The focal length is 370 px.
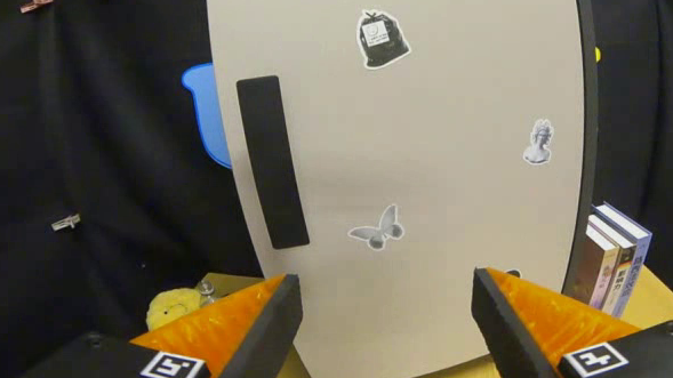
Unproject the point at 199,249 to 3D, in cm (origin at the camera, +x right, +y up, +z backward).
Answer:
(-35.7, -19.2, -92.8)

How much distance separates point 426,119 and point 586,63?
0.183m

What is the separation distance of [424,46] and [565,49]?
0.146 m

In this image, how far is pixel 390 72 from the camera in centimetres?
27.0

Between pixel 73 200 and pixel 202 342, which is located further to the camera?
pixel 73 200

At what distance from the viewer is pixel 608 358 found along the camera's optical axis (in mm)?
67

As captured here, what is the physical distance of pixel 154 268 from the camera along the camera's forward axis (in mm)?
950

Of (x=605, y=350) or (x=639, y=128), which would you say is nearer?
(x=605, y=350)

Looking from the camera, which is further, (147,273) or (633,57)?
(147,273)

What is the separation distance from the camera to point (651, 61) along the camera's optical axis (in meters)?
0.675

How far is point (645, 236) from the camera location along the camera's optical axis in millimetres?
425

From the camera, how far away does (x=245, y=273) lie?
95.7 centimetres

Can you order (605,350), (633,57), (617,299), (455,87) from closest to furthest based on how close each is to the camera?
(605,350) < (455,87) < (617,299) < (633,57)

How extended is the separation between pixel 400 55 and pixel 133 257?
3.180ft

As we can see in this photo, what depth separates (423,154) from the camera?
0.994ft

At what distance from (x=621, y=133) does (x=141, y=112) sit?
122.8cm

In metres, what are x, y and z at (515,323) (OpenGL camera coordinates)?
(0.056, -0.054, -0.106)

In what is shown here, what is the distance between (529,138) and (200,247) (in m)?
0.843

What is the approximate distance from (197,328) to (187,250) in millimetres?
905

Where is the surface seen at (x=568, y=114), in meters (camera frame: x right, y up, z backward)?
(0.224, 0.074, -0.307)

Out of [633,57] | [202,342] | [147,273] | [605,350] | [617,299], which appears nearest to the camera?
[605,350]

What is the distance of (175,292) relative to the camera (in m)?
0.714

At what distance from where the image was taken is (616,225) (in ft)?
1.588
